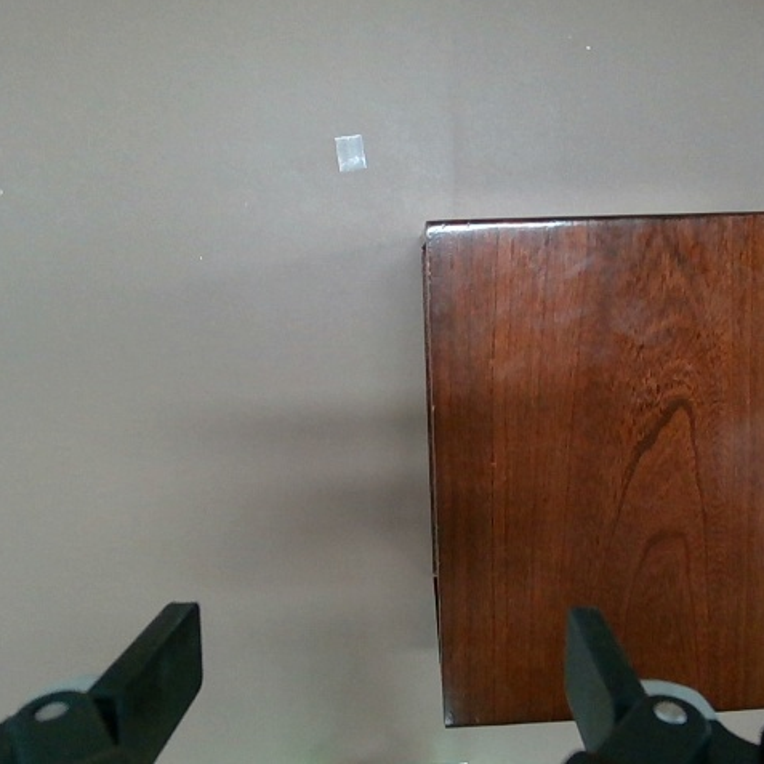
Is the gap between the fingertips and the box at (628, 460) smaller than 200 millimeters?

Nope

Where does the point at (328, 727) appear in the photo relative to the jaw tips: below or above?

Below

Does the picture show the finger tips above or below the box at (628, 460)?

Below

